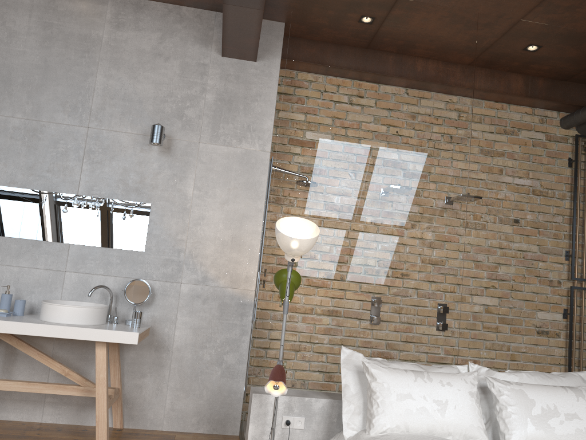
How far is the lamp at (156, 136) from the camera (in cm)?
394.8
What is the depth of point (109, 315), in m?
3.666
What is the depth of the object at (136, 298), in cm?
378.3
